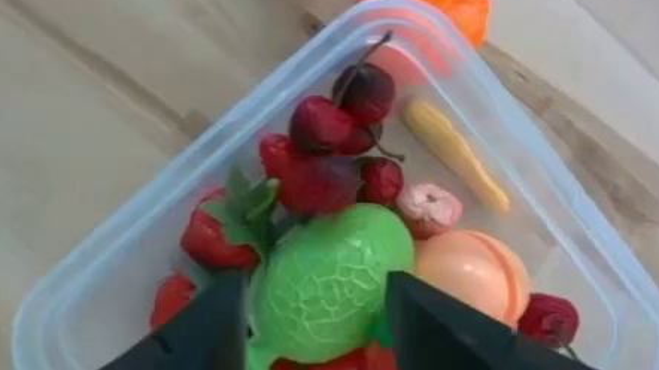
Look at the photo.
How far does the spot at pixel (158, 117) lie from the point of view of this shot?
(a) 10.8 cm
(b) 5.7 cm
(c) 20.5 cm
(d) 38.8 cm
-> c
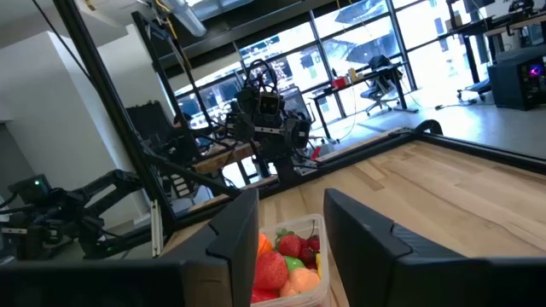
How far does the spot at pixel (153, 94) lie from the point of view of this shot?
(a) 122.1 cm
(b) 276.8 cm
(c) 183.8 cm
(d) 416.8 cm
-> d
